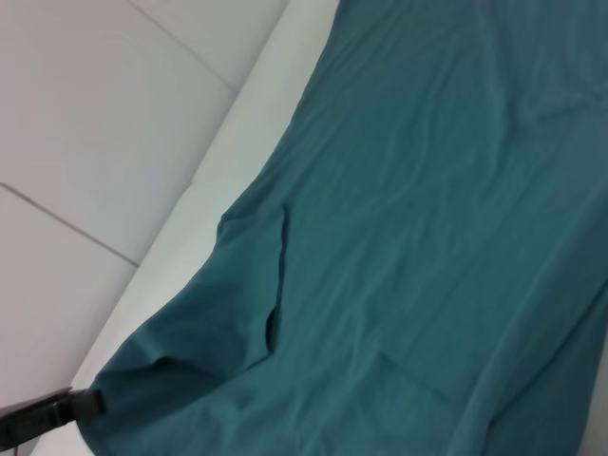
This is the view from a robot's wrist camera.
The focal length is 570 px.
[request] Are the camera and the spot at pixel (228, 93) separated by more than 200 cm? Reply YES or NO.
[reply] NO
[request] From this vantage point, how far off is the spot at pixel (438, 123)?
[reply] 45.6 cm
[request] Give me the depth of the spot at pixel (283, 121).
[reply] 77.3 cm
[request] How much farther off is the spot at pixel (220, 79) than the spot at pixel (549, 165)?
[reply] 74.1 cm
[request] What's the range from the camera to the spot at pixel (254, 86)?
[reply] 101.1 cm
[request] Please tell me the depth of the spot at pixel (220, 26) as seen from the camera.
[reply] 109.7 cm
